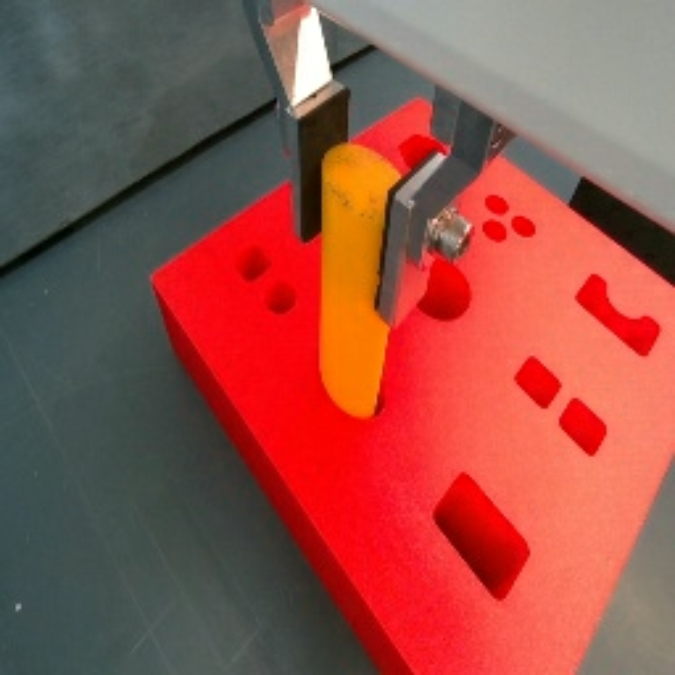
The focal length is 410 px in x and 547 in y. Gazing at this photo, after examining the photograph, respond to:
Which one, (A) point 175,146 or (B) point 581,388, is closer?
(B) point 581,388

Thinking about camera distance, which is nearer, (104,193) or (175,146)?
(104,193)

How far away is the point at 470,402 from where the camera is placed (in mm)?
200

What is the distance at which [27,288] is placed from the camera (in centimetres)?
28.2

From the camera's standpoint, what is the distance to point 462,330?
220mm

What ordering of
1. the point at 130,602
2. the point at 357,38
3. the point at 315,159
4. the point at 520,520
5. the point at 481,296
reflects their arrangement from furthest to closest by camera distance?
1. the point at 357,38
2. the point at 481,296
3. the point at 130,602
4. the point at 520,520
5. the point at 315,159

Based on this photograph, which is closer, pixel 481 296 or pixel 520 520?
pixel 520 520

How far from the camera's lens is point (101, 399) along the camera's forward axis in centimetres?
24.7

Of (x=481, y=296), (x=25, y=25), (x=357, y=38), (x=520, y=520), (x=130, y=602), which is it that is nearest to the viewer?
(x=520, y=520)

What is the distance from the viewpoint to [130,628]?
0.631ft

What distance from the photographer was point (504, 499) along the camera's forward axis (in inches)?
7.03

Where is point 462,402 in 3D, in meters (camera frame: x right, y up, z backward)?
(0.065, -0.022, -0.200)

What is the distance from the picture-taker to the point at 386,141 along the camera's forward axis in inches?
11.36

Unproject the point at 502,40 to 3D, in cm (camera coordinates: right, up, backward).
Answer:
(2.6, 3.4, -6.2)

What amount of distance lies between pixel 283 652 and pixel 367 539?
0.065m

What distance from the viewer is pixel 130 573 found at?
203 mm

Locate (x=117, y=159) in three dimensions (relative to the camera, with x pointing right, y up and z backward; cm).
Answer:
(-16.5, 10.6, -31.9)

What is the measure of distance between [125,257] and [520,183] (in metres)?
0.282

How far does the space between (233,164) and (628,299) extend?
29.8cm

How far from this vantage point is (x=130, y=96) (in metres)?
0.322

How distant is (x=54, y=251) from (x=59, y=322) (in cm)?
5.4

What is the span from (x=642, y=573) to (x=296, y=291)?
21.4cm

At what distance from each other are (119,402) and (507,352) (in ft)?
0.729
